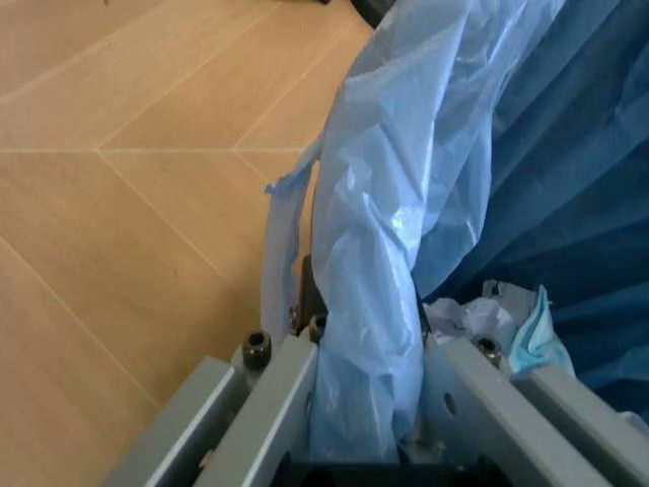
Which of these is closer to the viewer: pixel x=337, y=76 or pixel x=303, y=137? -> Pixel x=303, y=137
If you stretched a string from pixel x=169, y=385 straight to pixel x=303, y=137, how long would it be, in cm? No need to be exact. -> 38 centimetres
the depth at pixel x=169, y=385, in cm? No need to be exact. -> 39 centimetres
